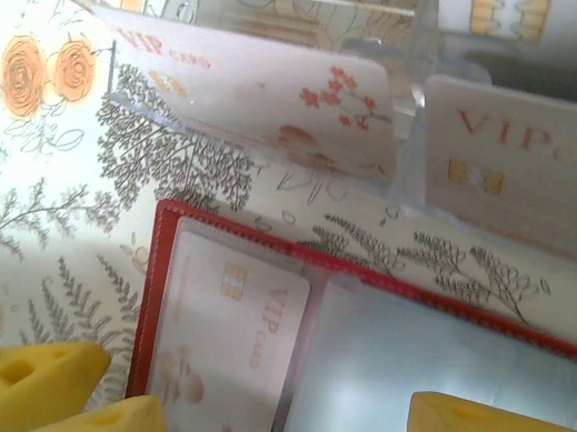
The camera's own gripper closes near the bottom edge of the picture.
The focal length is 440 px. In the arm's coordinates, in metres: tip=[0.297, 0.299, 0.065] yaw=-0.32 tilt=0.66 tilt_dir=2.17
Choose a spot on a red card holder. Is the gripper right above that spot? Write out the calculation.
Red card holder: pixel (161, 273)
Spot straight below the gripper: (367, 353)
Gap right in the image ≈ -0.085 m
Gap up in the image ≈ 0.021 m
Image right, in the arm's axes = (cos(yaw), sin(yaw)) = (cos(-0.32), sin(-0.32)) = (0.949, -0.315)
Image up, in the arm's axes = (-sin(yaw), cos(yaw)) = (0.315, 0.949)
Move = gap right × image right + gap up × image up = -0.085 × (0.949, -0.315) + 0.021 × (0.315, 0.949) = (-0.074, 0.047) m
New position = tip + move = (0.297, 0.299) + (-0.074, 0.047) = (0.223, 0.346) m
Length of the move = √((-0.074)² + 0.047²) = 0.088 m
Lined up (within 0.02 m)? 0.088 ≥ 0.02, so no
